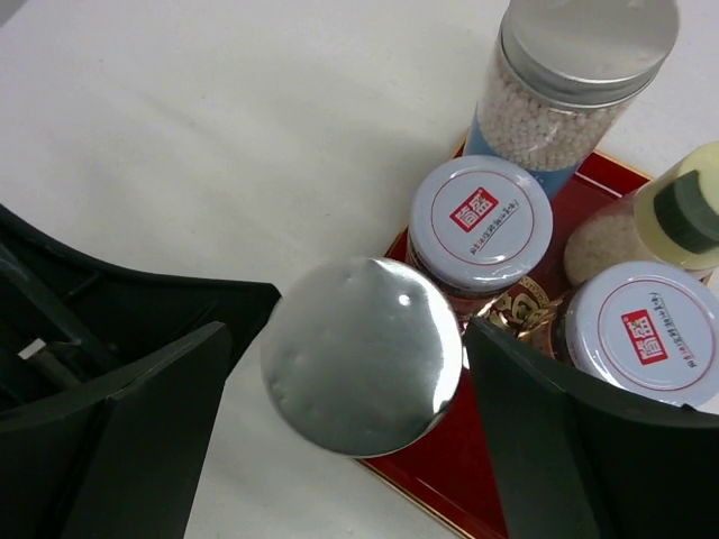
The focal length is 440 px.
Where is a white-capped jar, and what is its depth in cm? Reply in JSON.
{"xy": [480, 221], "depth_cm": 19.0}
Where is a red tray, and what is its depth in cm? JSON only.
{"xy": [443, 472], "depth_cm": 25.1}
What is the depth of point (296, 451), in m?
0.261
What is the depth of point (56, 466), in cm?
6.7
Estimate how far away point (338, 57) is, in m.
0.339
